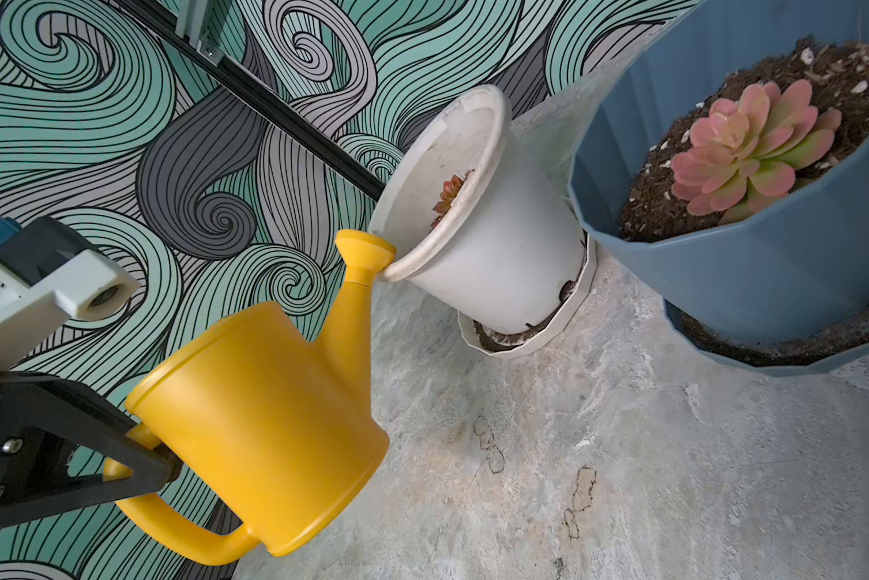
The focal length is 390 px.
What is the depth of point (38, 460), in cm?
21.5
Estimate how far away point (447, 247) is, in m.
0.26
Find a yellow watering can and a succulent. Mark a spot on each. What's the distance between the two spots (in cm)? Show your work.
Yellow watering can: at (255, 401), depth: about 22.4 cm
Succulent: at (763, 136), depth: about 16.3 cm
Difference in the image plane: about 27.4 cm
Depth difference = 22.4 - 16.3 = 6.1 cm
Distance = sqrt(difference in the image plane^2 + depth difference^2) = sqrt(27.4^2 + 6.1^2) = 28.1 cm
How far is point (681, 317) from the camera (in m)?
0.25
